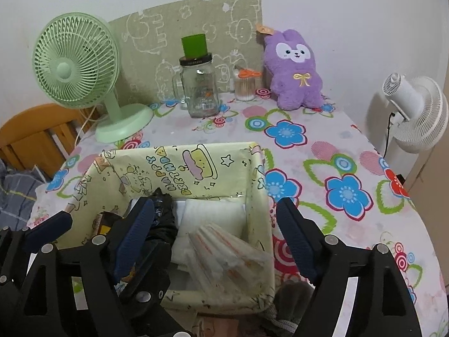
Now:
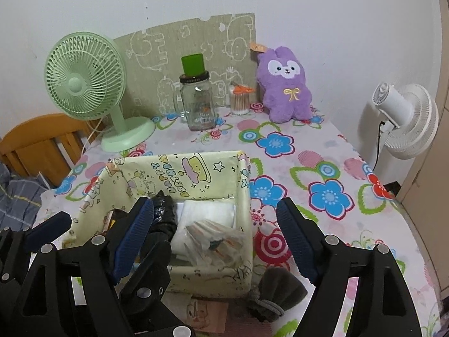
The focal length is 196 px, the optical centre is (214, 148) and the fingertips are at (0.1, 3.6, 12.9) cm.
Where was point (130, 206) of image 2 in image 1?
[126, 206]
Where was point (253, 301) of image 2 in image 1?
[269, 321]
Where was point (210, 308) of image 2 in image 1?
[218, 325]
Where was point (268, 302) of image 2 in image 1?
[287, 322]
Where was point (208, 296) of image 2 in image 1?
[216, 313]
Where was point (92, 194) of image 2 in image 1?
[78, 195]
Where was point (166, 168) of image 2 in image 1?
[164, 163]
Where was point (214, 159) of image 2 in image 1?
[222, 152]
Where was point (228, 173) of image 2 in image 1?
[238, 168]
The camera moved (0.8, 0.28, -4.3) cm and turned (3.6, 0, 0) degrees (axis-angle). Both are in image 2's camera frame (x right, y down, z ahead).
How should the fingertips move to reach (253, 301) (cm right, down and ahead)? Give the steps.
Same point in image 1: (269, 321)
Lens distortion: too large to triangulate
Depth by eye ~ 14.4 cm
Right of the camera ~ 3.8 cm
Down from the camera ~ 14.8 cm
Offset = (right, down, depth) - fingertips = (3.8, 14.8, 14.4) - (0.1, 3.6, 12.9) = (3.7, 11.2, 1.5) cm
Between the fingers? no
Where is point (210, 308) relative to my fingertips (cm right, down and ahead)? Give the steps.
Same point in image 1: (218, 325)
Lens distortion: too large to triangulate
Depth by eye ~ 16.2 cm
Right of the camera ~ -0.4 cm
Down from the camera ~ 17.5 cm
Offset = (right, down, depth) - fingertips = (-0.4, 17.5, 16.2) - (0.1, 3.6, 12.9) = (-0.5, 13.9, 3.3) cm
Between the fingers? no
